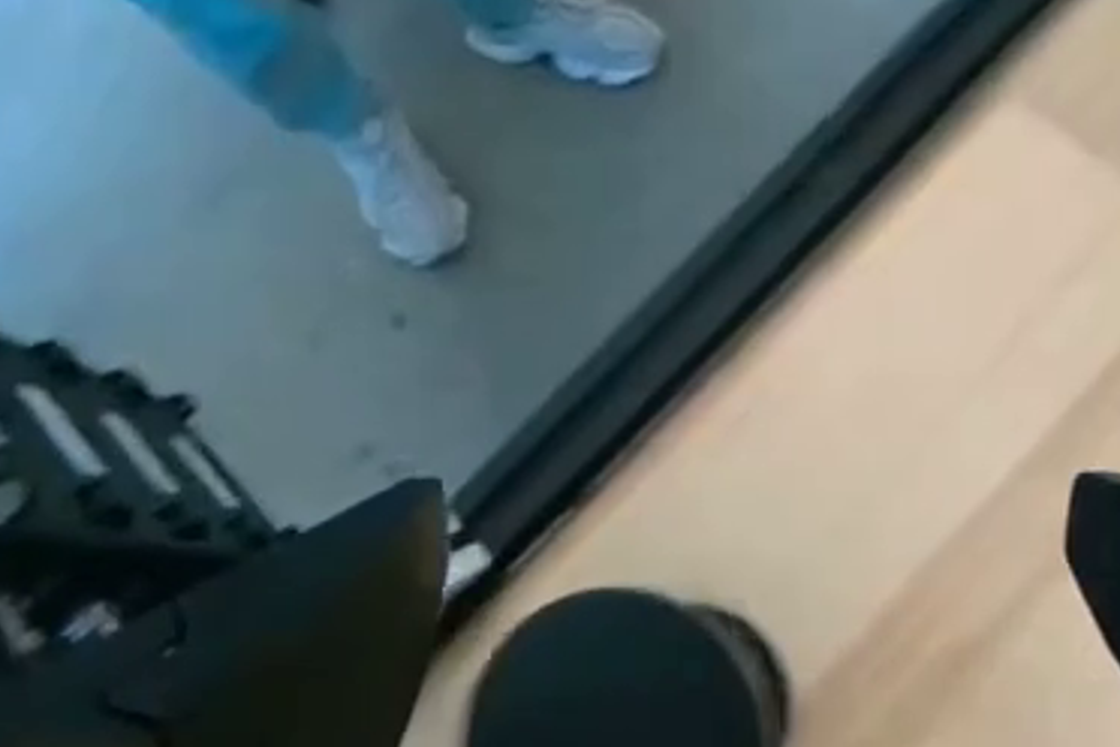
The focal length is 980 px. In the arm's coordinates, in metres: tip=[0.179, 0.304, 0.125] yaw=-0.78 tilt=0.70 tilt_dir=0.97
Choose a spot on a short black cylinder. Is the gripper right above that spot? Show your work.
Short black cylinder: pixel (621, 739)
Spot straight below the gripper: (807, 612)
Error right in the image ≈ -0.025 m
Error up in the image ≈ -0.025 m
Image right, in the arm's axes = (cos(yaw), sin(yaw)) = (cos(-0.78), sin(-0.78)) = (0.711, -0.703)
Image up, in the arm's axes = (-sin(yaw), cos(yaw)) = (0.703, 0.711)
Move = error right × image right + error up × image up = -0.025 × (0.711, -0.703) + (-0.025) × (0.703, 0.711) = (-0.035, 0.000) m
Goal = tip + move = (0.179, 0.304) + (-0.035, 0.000) = (0.144, 0.304) m
Length of the move = √((-0.035)² + 0.000²) = 0.035 m
Lined up (within 0.02 m)? 0.035 ≥ 0.02, so no
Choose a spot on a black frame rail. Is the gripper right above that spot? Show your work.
Black frame rail: pixel (835, 176)
Spot straight below the gripper: (807, 612)
Error right in the image ≈ 0.011 m
Error up in the image ≈ 0.115 m
Image right, in the arm's axes = (cos(yaw), sin(yaw)) = (cos(-0.78), sin(-0.78)) = (0.711, -0.703)
Image up, in the arm's axes = (-sin(yaw), cos(yaw)) = (0.703, 0.711)
Move = error right × image right + error up × image up = 0.011 × (0.711, -0.703) + 0.115 × (0.703, 0.711) = (0.089, 0.074) m
Goal = tip + move = (0.179, 0.304) + (0.089, 0.074) = (0.268, 0.378) m
Length of the move = √(0.089² + 0.074²) = 0.116 m
Lined up (within 0.02 m)? 0.116 ≥ 0.02, so no
